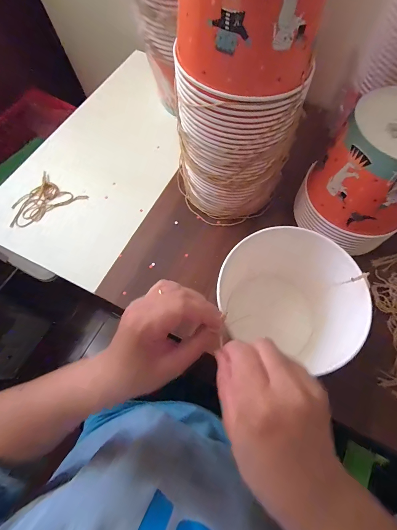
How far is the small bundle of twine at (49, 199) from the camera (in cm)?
49.4
